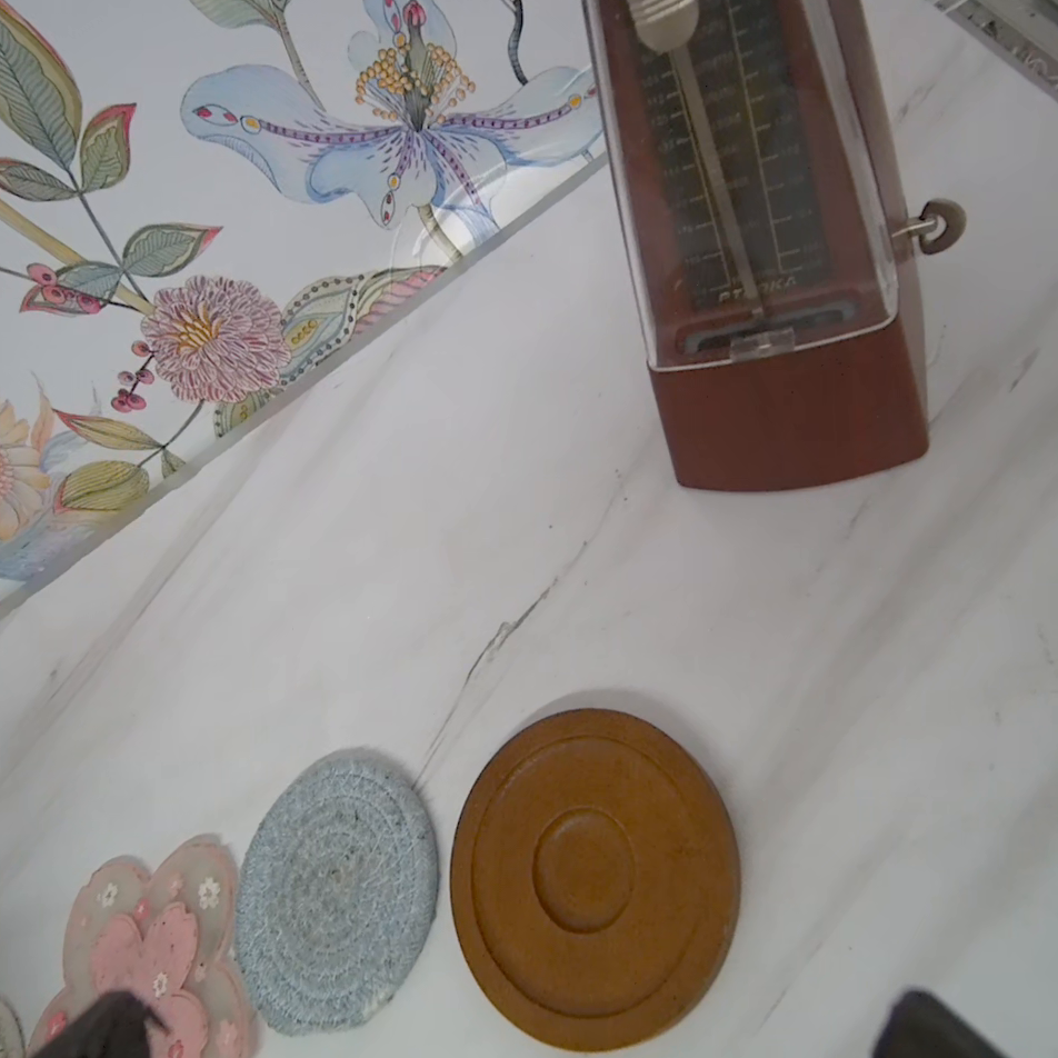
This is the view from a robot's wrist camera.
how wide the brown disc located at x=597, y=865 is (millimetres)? 107 millimetres
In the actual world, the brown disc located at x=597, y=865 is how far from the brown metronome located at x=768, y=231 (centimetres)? 20.1 centimetres
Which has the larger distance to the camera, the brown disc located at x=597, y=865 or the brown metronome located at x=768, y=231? The brown disc
